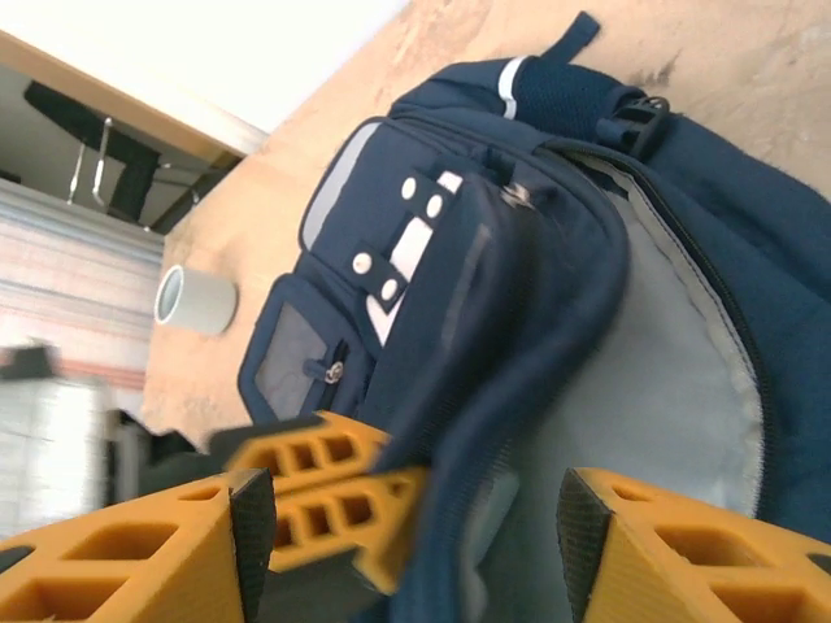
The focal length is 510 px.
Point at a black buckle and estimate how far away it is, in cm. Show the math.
Pixel: (636, 126)
Endpoints: (614, 113), (662, 133)
Apparent size = √((662 − 614)² + (133 − 113)²) = 52 px
Physical size ≈ 2.8 cm
Distance from the camera = focal length × physical size ÷ apparent size = 510 × 2.8 ÷ 52 = 27.5 cm
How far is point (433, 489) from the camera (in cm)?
14.6
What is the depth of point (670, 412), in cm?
23.8
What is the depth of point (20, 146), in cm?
250.4
